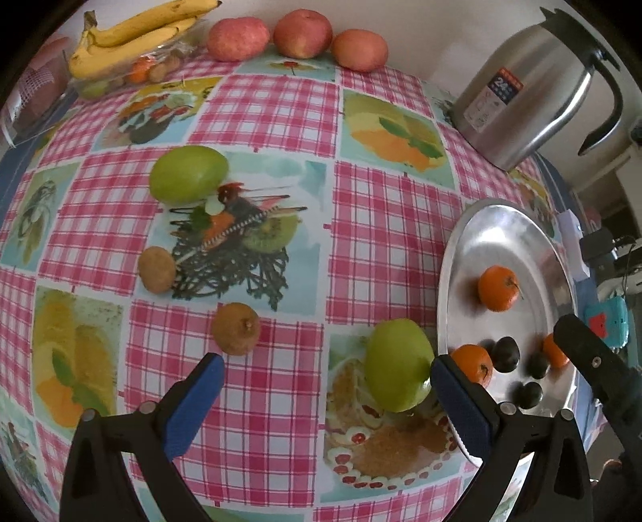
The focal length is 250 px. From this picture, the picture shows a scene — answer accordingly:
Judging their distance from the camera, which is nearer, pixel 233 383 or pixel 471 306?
pixel 233 383

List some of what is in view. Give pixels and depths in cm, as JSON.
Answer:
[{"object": "checked cloth", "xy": [264, 105], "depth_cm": 17.5}]

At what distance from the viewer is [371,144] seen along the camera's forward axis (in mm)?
187

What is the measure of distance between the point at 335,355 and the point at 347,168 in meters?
0.136

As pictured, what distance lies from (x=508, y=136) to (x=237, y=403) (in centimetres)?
37.0

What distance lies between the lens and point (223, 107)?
16.7 cm

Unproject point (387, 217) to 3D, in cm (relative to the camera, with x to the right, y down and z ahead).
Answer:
(4.5, -4.7, 17.1)

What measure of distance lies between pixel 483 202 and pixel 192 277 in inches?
8.47

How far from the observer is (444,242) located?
0.586 feet

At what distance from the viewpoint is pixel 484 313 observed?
0.562 ft

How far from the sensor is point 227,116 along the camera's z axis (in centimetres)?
16.5

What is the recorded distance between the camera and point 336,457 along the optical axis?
0.122m

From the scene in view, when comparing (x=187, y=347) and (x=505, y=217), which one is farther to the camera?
(x=505, y=217)

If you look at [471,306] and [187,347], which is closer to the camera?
[187,347]

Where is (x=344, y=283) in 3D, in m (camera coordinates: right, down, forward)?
(0.011, 0.000, 0.152)

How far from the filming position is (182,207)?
0.463ft

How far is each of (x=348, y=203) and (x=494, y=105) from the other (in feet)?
0.760

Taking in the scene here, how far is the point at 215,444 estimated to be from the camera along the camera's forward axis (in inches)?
4.30
